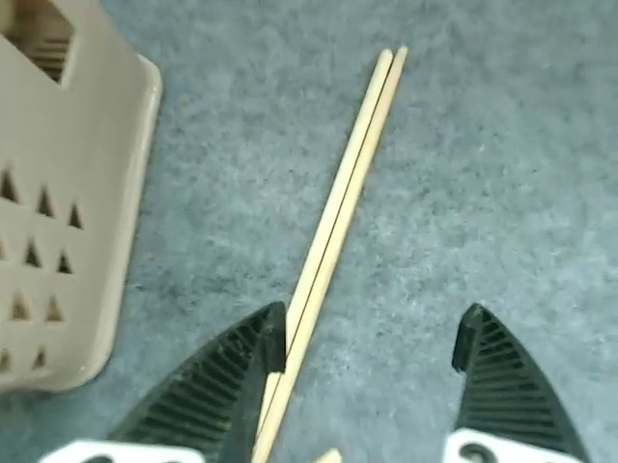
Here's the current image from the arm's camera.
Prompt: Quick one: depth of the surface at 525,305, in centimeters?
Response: 16.8 cm

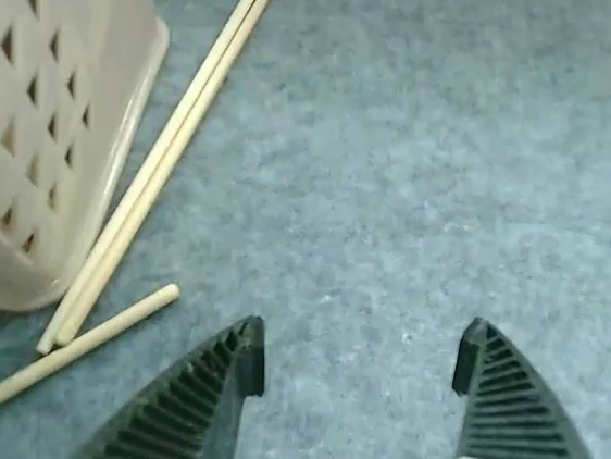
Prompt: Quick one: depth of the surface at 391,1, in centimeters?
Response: 25.6 cm

